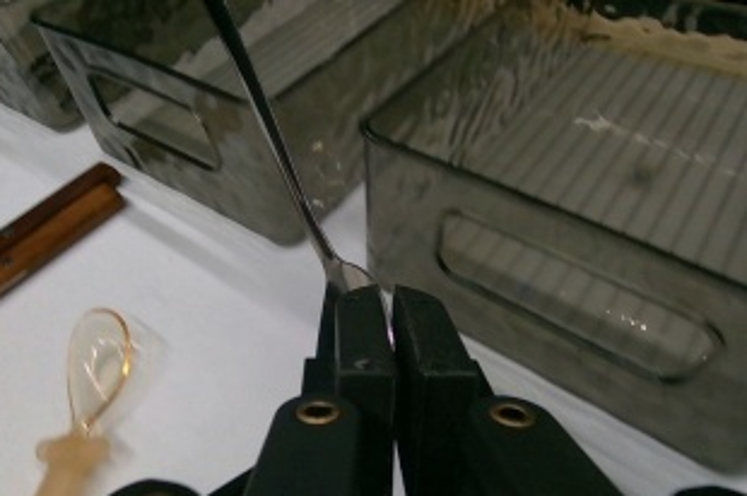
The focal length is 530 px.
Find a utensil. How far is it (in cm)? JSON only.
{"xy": [46, 229], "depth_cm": 25.2}
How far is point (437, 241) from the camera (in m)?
0.179
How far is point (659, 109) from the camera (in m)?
0.284
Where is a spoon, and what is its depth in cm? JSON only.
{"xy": [100, 357], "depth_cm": 21.5}
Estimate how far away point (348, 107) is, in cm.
22.5
